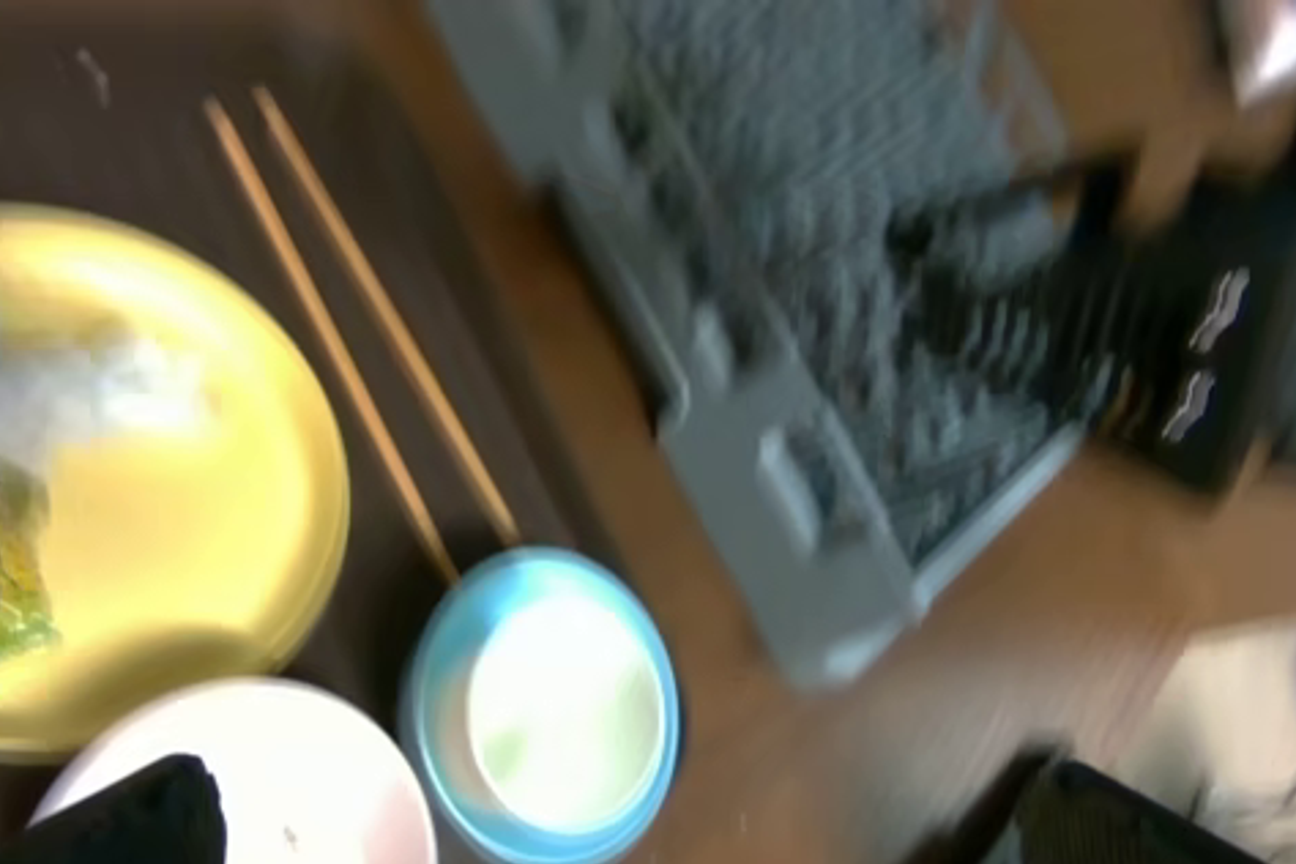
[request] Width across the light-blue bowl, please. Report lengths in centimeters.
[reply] 12.1 cm
